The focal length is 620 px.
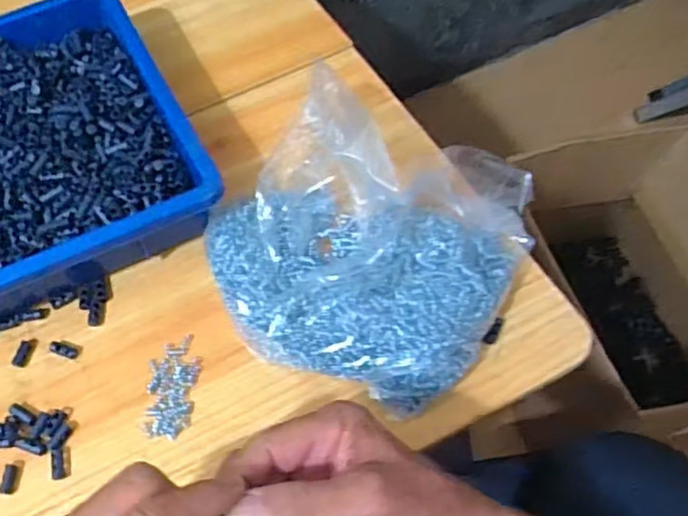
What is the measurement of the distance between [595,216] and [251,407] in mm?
813

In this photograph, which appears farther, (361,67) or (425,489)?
(361,67)

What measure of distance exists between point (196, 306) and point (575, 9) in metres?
1.165

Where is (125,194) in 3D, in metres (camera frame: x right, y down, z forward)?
(-0.151, -0.043, 0.419)

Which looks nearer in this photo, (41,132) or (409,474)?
(409,474)

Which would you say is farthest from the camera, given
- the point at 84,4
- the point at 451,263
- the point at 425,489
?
the point at 84,4

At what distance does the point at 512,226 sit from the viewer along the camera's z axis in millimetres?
463

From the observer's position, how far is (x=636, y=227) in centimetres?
106.8

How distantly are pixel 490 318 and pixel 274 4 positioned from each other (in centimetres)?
36.7

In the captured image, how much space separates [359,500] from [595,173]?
0.975m

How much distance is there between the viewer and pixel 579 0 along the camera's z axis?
1.298 m

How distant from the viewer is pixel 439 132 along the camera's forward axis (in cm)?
123.4

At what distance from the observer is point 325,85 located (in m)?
0.453

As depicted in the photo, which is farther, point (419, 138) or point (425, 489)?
point (419, 138)

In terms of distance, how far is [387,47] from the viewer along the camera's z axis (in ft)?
3.714

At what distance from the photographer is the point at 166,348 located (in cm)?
41.0

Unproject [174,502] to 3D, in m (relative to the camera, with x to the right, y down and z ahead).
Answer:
(-0.067, 0.097, 0.234)

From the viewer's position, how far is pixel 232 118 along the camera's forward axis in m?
0.526

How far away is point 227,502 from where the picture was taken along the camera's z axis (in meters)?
0.248

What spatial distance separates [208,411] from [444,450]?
506mm

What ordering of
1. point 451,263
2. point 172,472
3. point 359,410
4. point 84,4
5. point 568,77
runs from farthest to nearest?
point 568,77 > point 84,4 > point 451,263 > point 172,472 > point 359,410

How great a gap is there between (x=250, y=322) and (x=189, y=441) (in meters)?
0.086

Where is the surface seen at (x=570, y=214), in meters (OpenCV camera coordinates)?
(0.365, -0.066, 1.104)
